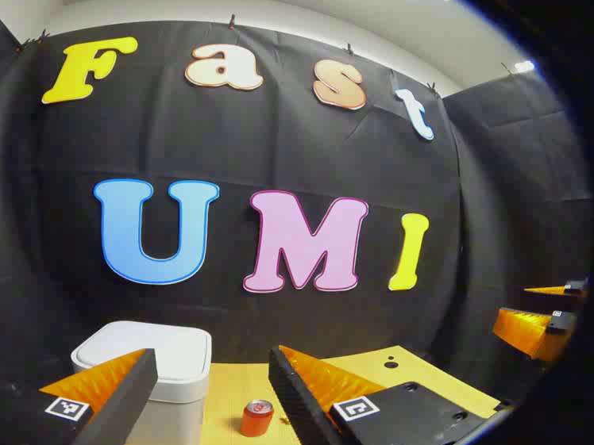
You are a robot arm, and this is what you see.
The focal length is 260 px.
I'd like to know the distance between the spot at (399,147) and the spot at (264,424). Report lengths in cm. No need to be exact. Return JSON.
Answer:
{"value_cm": 98}
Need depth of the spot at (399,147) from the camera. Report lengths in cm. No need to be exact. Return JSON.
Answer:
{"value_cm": 83}
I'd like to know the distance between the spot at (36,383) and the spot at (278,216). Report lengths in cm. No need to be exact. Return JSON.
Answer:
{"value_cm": 102}
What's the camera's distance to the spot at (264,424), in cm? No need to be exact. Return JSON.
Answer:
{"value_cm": 37}
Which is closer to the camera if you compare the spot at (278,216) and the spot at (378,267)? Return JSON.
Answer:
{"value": "spot at (278,216)"}
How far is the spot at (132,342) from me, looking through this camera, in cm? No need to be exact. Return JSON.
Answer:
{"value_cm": 30}
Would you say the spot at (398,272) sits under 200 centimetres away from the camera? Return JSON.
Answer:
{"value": true}
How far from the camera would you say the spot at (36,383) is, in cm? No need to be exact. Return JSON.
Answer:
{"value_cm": 31}
